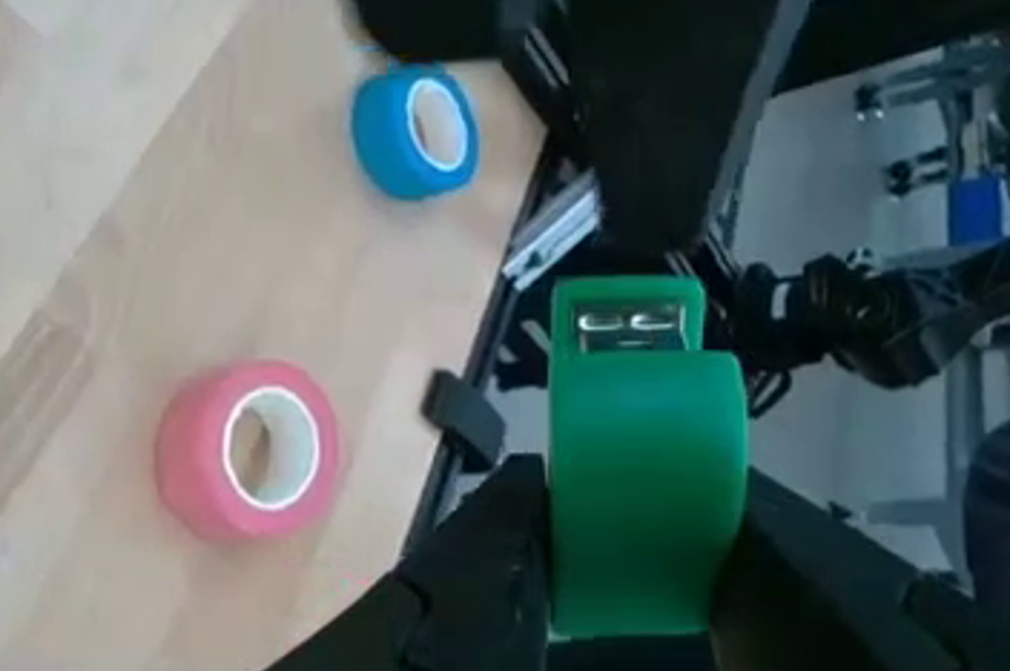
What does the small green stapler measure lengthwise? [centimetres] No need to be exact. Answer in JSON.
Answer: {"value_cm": 4}
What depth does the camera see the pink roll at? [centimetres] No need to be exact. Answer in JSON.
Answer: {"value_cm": 34}
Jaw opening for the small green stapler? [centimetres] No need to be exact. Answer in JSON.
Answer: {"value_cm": 2}
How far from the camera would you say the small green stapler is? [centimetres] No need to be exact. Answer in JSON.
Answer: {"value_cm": 9}
